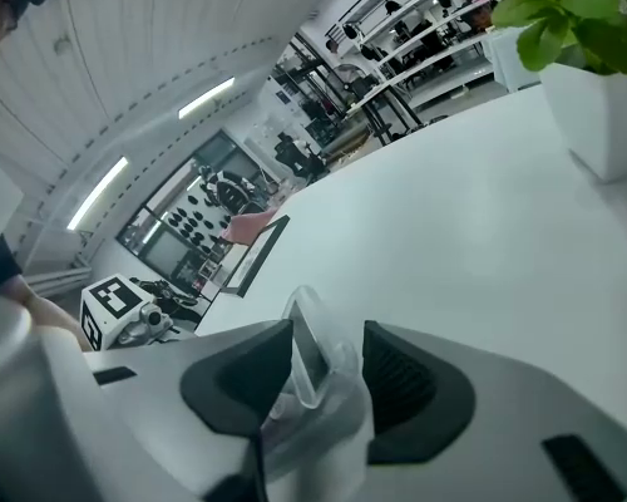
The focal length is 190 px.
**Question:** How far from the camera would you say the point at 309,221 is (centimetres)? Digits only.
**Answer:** 35.2

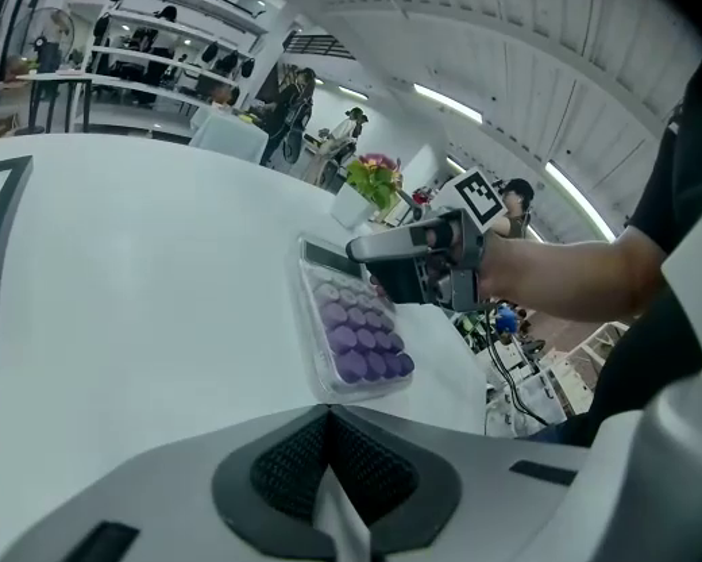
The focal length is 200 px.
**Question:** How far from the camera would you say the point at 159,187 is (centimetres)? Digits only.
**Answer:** 15.3

